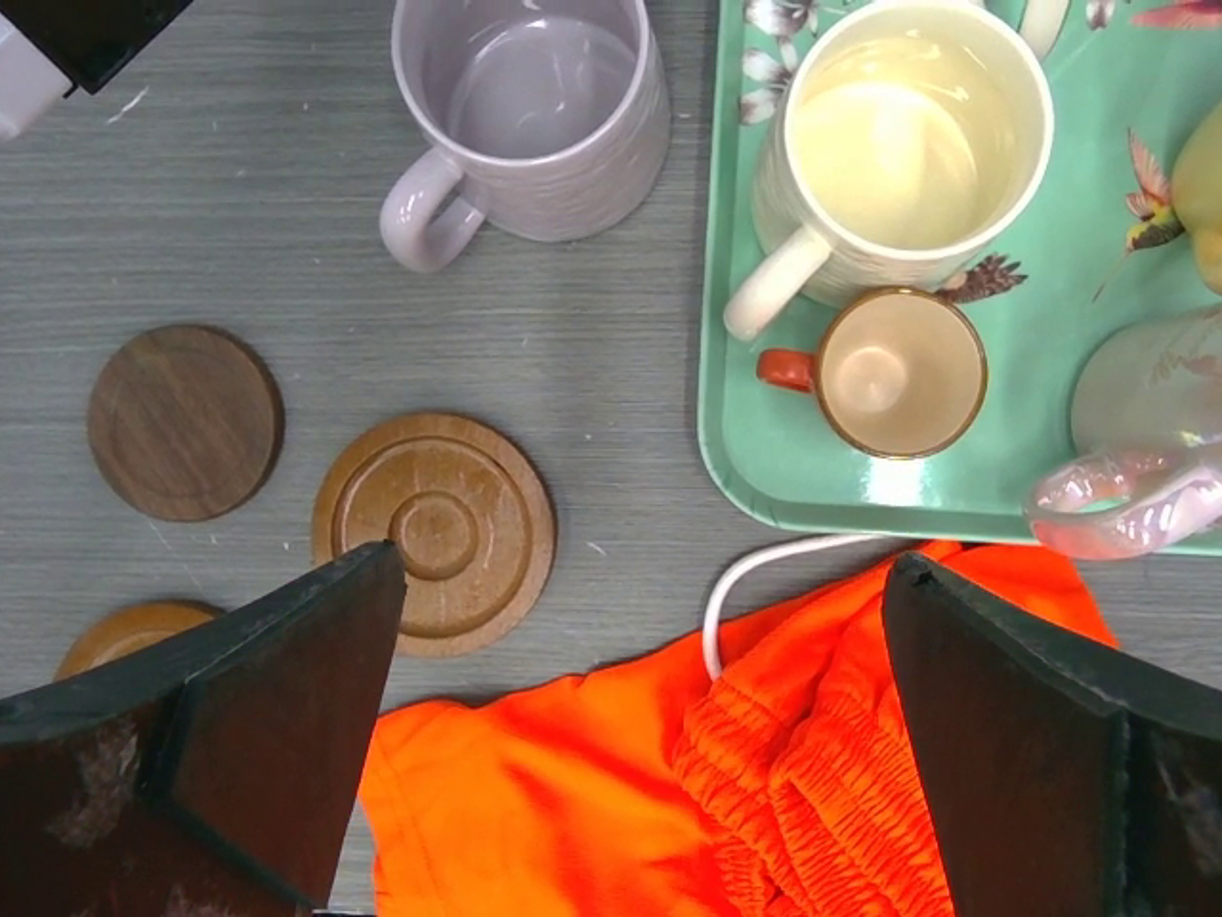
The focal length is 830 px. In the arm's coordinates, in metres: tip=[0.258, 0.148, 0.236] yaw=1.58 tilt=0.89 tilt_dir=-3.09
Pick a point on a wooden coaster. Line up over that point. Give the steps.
Wooden coaster: at (430, 486)
Where the gripper would land: (671, 517)
Error right in the picture ≈ -0.107 m
Error up in the picture ≈ 0.014 m
Picture right, in the arm's axes = (cos(yaw), sin(yaw)) = (cos(1.58), sin(1.58)) = (-0.009, 1.000)
Picture up, in the arm's axes = (-sin(yaw), cos(yaw)) = (-1.000, -0.009)
Move = error right · picture right + error up · picture up = -0.107 · (-0.009, 1.000) + 0.014 · (-1.000, -0.009) = (-0.013, -0.107) m
Goal = tip + move = (0.258, 0.148) + (-0.013, -0.107) = (0.245, 0.041) m
Length of the move = √((-0.013)² + (-0.107)²) = 0.108 m
Lined up to begin with (within 0.02 m)? 0.108 ≥ 0.02, so no
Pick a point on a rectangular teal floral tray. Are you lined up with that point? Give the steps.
Rectangular teal floral tray: at (1138, 75)
Where the gripper would land: (671, 517)
Error right in the picture ≈ 0.205 m
Error up in the picture ≈ 0.193 m
Picture right, in the arm's axes = (cos(yaw), sin(yaw)) = (cos(1.58), sin(1.58)) = (-0.009, 1.000)
Picture up, in the arm's axes = (-sin(yaw), cos(yaw)) = (-1.000, -0.009)
Move = error right · picture right + error up · picture up = 0.205 · (-0.009, 1.000) + 0.193 · (-1.000, -0.009) = (-0.195, 0.203) m
Goal = tip + move = (0.258, 0.148) + (-0.195, 0.203) = (0.063, 0.351) m
Length of the move = √((-0.195)² + 0.203²) = 0.281 m
Lined up (within 0.02 m)? 0.281 ≥ 0.02, so no
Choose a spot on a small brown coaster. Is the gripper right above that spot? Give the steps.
Small brown coaster: at (138, 625)
Where the gripper would land: (671, 517)
Error right in the picture ≈ -0.243 m
Error up in the picture ≈ -0.050 m
Picture right, in the arm's axes = (cos(yaw), sin(yaw)) = (cos(1.58), sin(1.58)) = (-0.009, 1.000)
Picture up, in the arm's axes = (-sin(yaw), cos(yaw)) = (-1.000, -0.009)
Move = error right · picture right + error up · picture up = -0.243 · (-0.009, 1.000) + (-0.050) · (-1.000, -0.009) = (0.052, -0.243) m
Goal = tip + move = (0.258, 0.148) + (0.052, -0.243) = (0.310, -0.095) m
Length of the move = √(0.052² + (-0.243)²) = 0.249 m
Lined up (within 0.02 m)? 0.249 ≥ 0.02, so no
